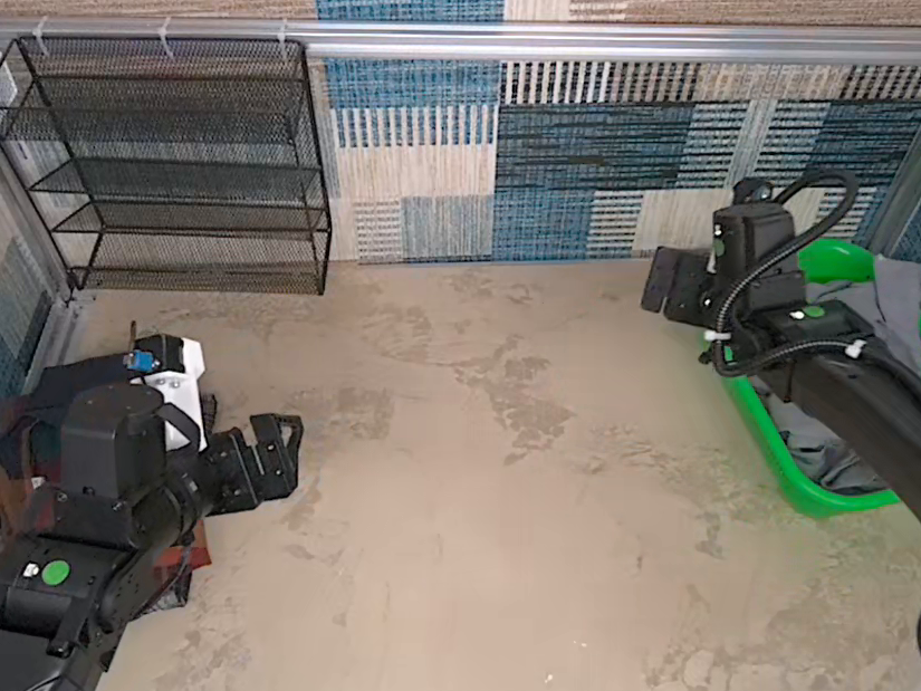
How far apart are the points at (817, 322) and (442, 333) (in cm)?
58.3
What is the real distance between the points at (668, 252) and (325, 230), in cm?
50.7
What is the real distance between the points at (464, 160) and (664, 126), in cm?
26.5
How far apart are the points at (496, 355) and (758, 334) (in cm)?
50.2
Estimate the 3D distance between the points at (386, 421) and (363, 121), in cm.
38.8
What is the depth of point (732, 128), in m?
1.116
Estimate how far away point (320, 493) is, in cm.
100.3
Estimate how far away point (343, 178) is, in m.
1.156
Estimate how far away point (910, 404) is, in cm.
56.5
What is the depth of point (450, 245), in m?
1.253
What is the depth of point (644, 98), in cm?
107.9
